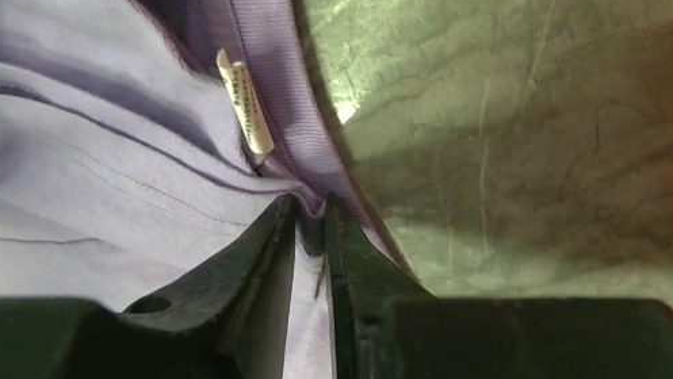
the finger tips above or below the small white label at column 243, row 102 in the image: Below
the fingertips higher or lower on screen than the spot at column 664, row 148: Lower
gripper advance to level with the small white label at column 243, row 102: 0.5in
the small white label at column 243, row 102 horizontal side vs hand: Left
